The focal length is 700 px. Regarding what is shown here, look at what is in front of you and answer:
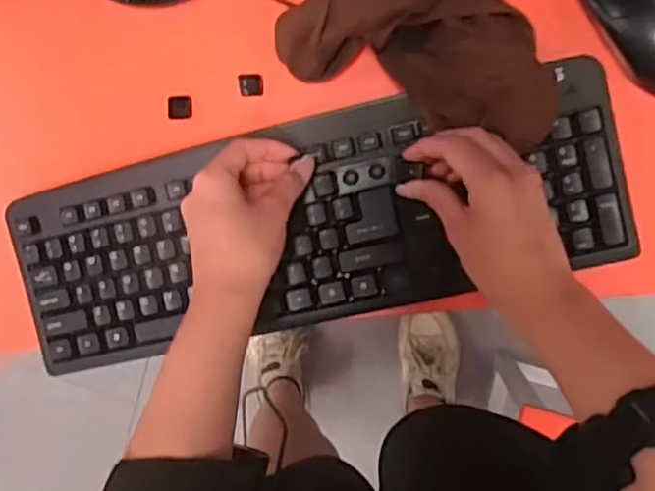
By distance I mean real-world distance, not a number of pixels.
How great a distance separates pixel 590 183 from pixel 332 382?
37.15 inches

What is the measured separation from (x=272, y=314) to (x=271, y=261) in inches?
4.06

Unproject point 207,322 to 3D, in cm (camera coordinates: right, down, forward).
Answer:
(-6.5, 4.2, 37.7)

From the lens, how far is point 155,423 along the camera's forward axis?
1.151 feet

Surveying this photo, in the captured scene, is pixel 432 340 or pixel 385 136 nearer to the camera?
pixel 385 136

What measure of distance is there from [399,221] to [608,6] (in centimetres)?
20.2

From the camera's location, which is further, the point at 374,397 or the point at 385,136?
the point at 374,397

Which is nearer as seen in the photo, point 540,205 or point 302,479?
point 540,205

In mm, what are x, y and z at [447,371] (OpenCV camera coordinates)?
(205, 217, 1222)

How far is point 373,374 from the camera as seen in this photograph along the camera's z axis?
1.300 metres

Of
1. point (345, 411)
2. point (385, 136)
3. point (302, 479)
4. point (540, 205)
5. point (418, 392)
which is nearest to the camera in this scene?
point (540, 205)

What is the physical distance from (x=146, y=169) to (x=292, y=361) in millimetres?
754

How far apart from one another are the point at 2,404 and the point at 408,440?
5.864ft

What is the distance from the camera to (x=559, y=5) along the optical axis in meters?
0.499

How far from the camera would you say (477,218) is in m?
0.419

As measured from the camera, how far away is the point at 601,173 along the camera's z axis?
47.6cm

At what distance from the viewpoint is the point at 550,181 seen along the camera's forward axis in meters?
0.480

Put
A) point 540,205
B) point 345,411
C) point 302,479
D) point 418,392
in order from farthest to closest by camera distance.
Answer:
point 345,411 > point 418,392 > point 302,479 > point 540,205

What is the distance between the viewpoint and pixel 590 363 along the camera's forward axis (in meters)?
0.374

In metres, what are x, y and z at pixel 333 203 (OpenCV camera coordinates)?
(0.004, -0.029, 0.496)

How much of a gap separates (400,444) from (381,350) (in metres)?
0.679

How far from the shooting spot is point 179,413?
0.350m

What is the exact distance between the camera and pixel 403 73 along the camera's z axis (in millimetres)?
485
